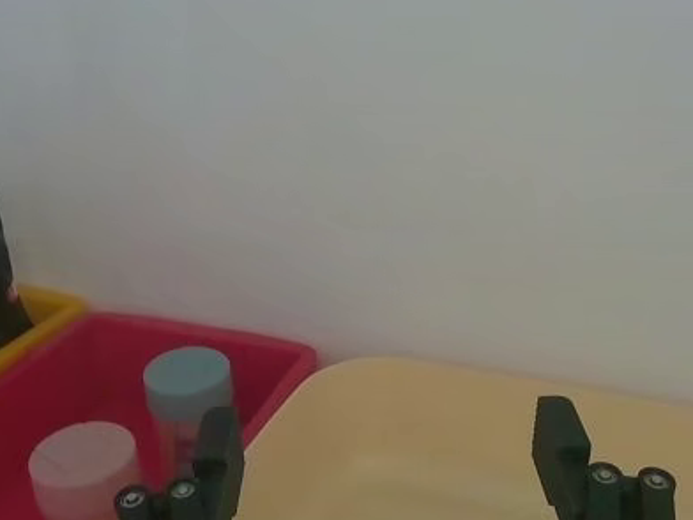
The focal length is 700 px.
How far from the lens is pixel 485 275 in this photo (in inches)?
15.71

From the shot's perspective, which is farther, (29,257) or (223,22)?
(29,257)

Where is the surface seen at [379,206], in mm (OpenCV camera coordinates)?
(19, -31, 408)

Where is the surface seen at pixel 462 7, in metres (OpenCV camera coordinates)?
(0.057, -0.124, 0.346)

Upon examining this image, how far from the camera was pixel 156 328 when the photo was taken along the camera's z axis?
1.548ft

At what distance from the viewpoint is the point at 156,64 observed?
17.00 inches

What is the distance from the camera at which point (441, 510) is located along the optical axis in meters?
0.398

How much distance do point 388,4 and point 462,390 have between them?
218mm

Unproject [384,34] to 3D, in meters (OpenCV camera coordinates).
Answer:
(0.020, -0.117, 0.367)

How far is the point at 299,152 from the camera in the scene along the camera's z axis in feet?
1.365

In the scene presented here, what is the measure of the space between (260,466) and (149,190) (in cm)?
20.4

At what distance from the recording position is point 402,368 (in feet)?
1.363

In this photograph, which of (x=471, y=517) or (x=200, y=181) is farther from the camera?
(x=200, y=181)

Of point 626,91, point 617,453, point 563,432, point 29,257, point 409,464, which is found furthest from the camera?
point 29,257

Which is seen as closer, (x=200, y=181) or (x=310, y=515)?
(x=310, y=515)

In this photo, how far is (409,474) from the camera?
0.421 meters

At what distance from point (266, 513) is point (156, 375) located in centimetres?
9.9

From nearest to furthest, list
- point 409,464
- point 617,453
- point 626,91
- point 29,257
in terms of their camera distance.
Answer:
point 626,91 → point 617,453 → point 409,464 → point 29,257

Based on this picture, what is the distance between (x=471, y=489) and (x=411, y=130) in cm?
21.4

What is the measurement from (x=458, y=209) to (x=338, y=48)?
0.359ft

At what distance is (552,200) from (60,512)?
286 millimetres

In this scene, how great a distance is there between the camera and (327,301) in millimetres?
446

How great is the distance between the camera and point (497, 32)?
34.4 centimetres
